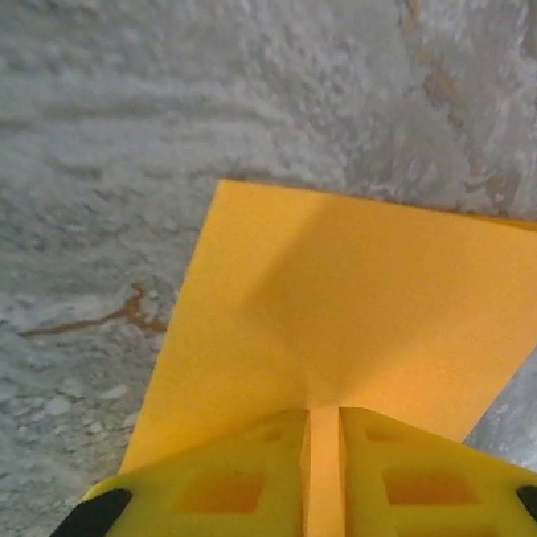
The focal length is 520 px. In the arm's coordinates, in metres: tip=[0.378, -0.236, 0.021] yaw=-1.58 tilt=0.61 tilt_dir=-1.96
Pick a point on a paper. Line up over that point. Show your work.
Paper: at (374, 307)
Where the gripper would land: (305, 414)
Offset right in the image ≈ 0.012 m
Offset up in the image ≈ 0.024 m
Image right, in the arm's axes = (cos(yaw), sin(yaw)) = (cos(-1.58), sin(-1.58)) = (-0.009, -1.000)
Image up, in the arm's axes = (-sin(yaw), cos(yaw)) = (1.000, -0.009)
Move = offset right × image right + offset up × image up = 0.012 × (-0.009, -1.000) + 0.024 × (1.000, -0.009) = (0.024, -0.012) m
Goal = tip + move = (0.378, -0.236) + (0.024, -0.012) = (0.402, -0.248) m
Distance to move = √(0.024² + (-0.012)²) = 0.027 m
Lined up already (within 0.02 m)? 0.027 ≥ 0.02, so no
